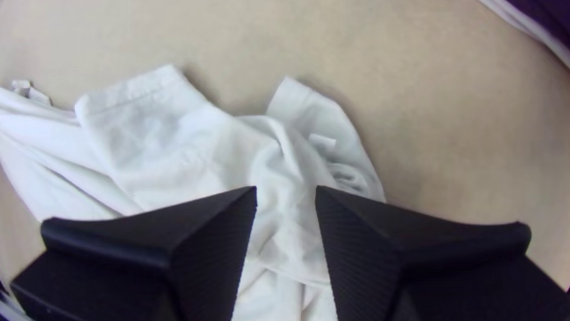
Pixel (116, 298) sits thirty-six millimetres from the camera.
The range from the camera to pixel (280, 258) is one hundred sixty-three millimetres.
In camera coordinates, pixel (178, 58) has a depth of two hundred eleven millimetres.
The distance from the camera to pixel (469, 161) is one hundred sixty-six millimetres.
